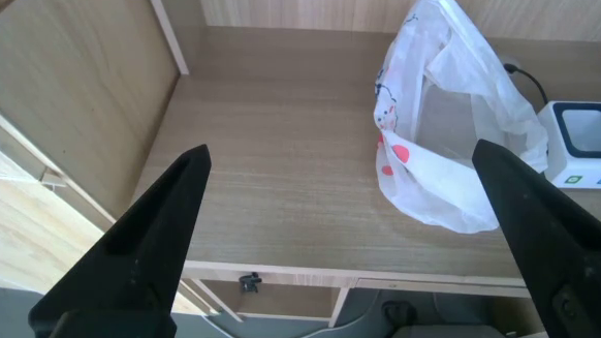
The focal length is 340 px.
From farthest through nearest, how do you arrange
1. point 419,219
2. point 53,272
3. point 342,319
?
1. point 342,319
2. point 53,272
3. point 419,219

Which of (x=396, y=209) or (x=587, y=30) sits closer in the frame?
(x=396, y=209)

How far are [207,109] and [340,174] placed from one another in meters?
0.24

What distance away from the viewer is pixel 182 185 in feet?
0.34

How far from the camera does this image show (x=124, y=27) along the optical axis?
44.3 cm

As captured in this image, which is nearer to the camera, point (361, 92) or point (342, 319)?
point (361, 92)

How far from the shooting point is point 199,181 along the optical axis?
0.388 ft

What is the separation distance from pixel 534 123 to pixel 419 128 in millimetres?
149

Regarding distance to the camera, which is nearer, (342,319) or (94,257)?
(94,257)

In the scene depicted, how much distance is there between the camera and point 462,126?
0.52m

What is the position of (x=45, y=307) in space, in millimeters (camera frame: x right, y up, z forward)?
(-50, -27, 68)

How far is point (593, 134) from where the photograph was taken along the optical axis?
1.457ft

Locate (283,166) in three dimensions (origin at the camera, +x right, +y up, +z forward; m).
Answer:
(-0.025, 0.003, 0.487)

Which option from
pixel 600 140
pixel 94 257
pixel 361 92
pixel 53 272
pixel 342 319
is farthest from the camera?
pixel 342 319

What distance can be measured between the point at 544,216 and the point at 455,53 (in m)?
0.52

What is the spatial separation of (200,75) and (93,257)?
55.5 centimetres

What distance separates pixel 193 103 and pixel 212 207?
19.2cm

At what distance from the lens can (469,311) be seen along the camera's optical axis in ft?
3.38

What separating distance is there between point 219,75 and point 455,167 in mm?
407

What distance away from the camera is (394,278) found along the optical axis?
409 millimetres

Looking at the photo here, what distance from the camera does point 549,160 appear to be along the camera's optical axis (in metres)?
0.46

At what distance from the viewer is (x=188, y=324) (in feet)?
3.34

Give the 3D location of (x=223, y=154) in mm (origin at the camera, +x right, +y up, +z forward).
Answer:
(-111, 20, 499)
